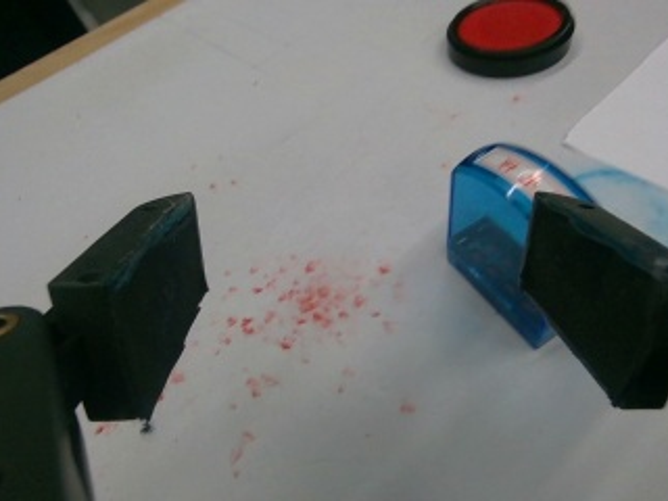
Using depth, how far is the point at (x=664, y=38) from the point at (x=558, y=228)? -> 0.236 m
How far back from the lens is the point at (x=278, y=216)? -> 0.222 m
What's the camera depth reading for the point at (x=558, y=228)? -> 0.094 m
